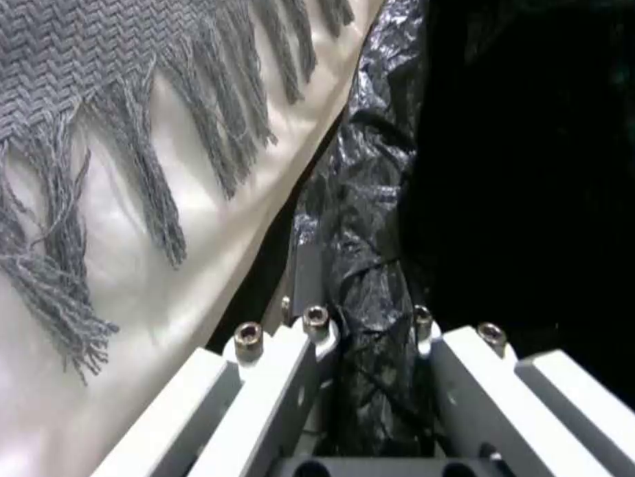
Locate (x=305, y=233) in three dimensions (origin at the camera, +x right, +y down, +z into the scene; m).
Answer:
(-0.004, -0.001, 0.124)

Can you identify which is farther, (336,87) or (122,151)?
(336,87)

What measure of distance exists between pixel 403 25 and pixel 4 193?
0.188 meters

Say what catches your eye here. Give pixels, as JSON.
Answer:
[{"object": "bin liner", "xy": [377, 219]}]

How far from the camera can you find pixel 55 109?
0.597 ft

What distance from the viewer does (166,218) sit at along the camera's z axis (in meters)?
0.216

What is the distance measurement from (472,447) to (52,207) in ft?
0.663

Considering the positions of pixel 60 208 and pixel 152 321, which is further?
pixel 152 321

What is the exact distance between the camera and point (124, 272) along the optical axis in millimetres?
194

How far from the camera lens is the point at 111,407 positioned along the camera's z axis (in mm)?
181

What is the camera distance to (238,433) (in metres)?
0.065

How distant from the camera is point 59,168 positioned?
177 mm

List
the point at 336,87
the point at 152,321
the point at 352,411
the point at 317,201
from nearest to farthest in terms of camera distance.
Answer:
the point at 352,411
the point at 317,201
the point at 152,321
the point at 336,87

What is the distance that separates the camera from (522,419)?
0.064m

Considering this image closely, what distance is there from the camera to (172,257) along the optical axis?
21.6 centimetres

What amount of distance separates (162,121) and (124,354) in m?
0.116

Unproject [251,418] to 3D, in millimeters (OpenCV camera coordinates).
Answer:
(-13, 27, 68)

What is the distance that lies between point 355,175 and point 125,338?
0.156 meters
